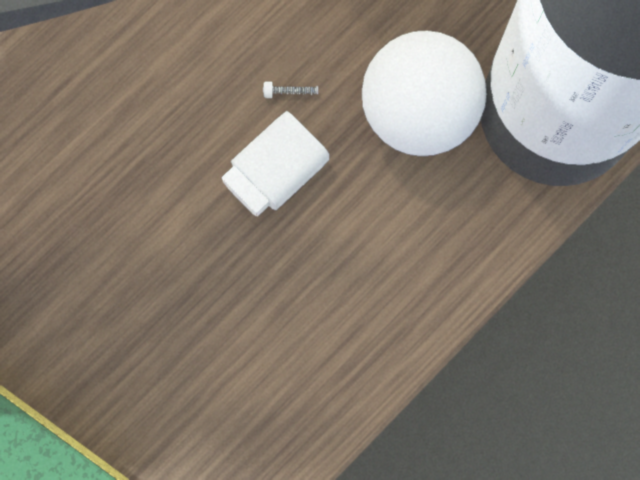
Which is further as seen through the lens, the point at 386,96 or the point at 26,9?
the point at 386,96

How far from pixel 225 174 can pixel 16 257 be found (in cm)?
10.8

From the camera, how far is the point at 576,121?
0.43 meters

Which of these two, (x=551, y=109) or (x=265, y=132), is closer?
(x=551, y=109)

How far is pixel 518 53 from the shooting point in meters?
0.43

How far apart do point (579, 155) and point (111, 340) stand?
0.23m

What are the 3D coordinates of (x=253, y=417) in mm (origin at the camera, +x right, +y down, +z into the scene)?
(-31, 82, 505)

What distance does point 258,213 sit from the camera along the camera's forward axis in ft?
1.68

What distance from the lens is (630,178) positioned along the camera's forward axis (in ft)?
3.86

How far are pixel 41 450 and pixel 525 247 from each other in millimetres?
239

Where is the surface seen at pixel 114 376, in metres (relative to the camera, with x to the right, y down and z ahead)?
(-0.096, 0.063, 0.509)

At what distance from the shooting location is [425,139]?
488 millimetres

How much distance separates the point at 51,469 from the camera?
47.1 centimetres

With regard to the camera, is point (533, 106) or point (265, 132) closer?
point (533, 106)

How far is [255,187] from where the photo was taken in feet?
1.67

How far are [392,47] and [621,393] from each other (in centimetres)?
74.2

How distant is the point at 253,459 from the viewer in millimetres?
501

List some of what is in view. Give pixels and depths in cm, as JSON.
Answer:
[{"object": "ball", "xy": [424, 93], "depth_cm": 47.7}, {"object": "bolt", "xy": [273, 89], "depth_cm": 53.1}]
